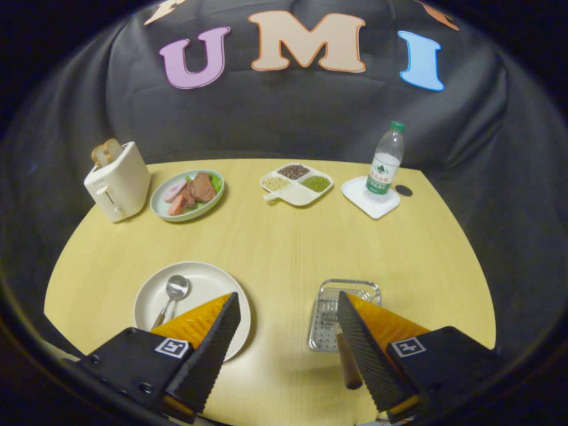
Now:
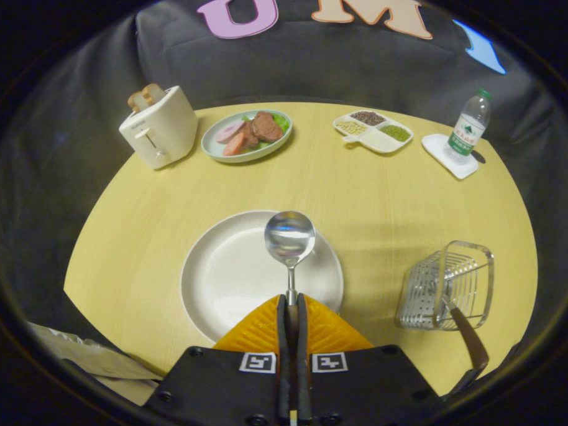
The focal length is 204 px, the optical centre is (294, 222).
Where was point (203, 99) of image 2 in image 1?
[157, 154]
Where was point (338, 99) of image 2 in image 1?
[273, 152]
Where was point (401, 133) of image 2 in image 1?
[322, 183]
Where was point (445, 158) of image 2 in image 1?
[363, 200]
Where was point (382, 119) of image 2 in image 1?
[306, 171]
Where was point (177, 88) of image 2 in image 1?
[132, 144]
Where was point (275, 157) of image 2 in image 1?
[208, 216]
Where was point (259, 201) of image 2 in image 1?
[192, 253]
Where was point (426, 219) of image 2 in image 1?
[336, 261]
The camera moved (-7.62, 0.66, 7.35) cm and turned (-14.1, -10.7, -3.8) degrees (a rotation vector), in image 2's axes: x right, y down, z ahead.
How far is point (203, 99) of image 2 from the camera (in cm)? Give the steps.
Same point in image 1: (157, 154)
Lens distortion: too large to triangulate
Depth by eye ≈ 62.3 cm
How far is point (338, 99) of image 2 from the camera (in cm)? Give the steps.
Same point in image 1: (273, 152)
Lens distortion: too large to triangulate
Depth by eye ≈ 54.0 cm
